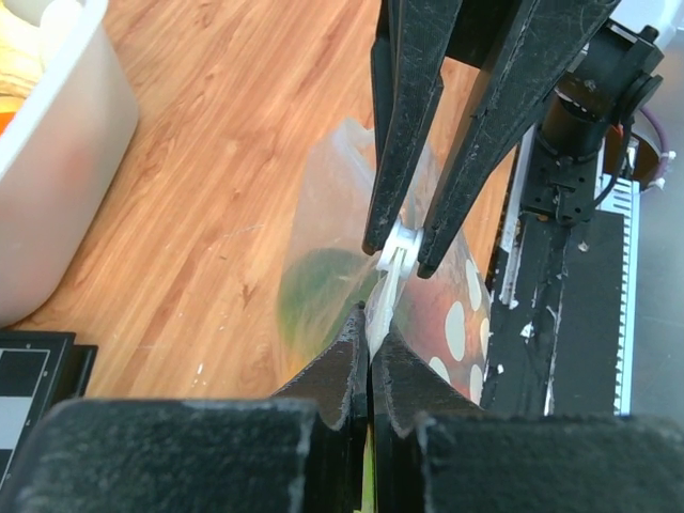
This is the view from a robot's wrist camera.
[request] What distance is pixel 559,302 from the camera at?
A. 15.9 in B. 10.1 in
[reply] A
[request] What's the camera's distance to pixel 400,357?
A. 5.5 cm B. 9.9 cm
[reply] B
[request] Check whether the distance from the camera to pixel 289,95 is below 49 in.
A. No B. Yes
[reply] B
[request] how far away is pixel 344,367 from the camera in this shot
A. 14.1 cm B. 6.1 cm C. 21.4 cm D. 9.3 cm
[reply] D
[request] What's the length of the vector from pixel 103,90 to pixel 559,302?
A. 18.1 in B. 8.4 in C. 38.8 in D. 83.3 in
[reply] A
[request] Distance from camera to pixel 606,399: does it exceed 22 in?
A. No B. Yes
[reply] A
